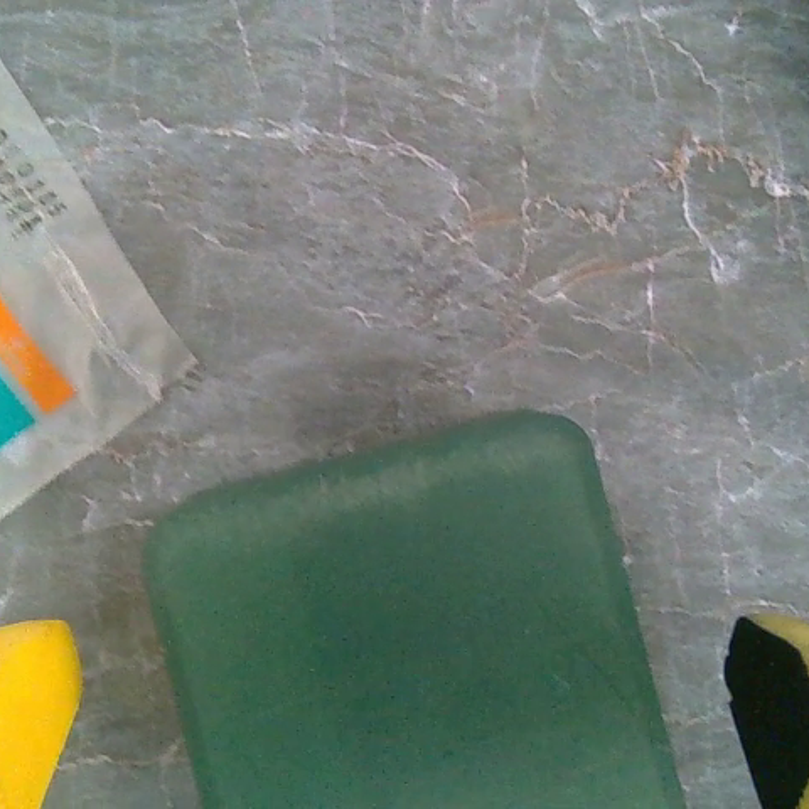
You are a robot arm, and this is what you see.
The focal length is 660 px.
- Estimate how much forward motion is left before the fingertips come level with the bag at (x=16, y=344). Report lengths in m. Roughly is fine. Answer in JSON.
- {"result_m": 0.04}
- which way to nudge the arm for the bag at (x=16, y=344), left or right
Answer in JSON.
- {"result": "left"}
